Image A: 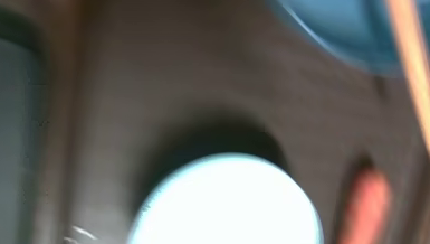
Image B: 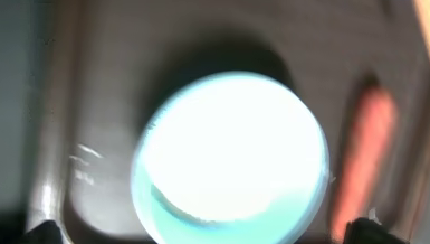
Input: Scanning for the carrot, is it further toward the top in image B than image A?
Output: yes
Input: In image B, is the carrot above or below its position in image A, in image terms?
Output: above
